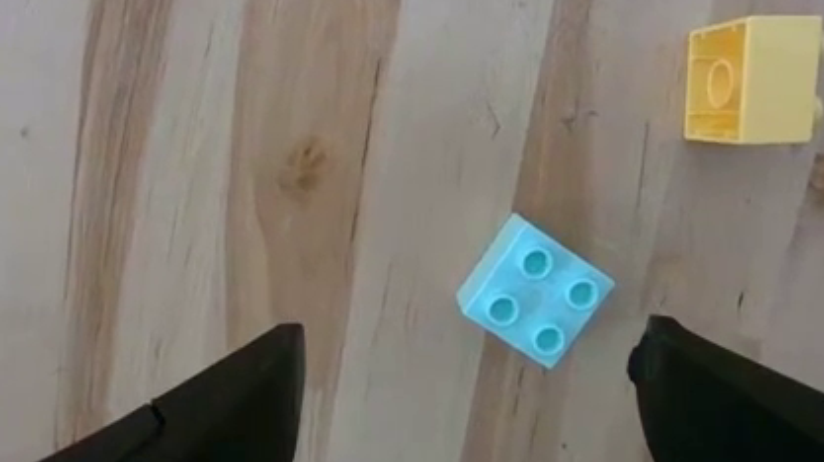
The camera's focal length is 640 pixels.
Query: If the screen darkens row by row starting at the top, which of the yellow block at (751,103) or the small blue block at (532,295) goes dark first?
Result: The yellow block.
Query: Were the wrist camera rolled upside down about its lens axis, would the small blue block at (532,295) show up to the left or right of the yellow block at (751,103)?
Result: Right.
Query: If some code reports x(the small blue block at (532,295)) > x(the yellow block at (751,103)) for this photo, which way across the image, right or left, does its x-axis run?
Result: Left.
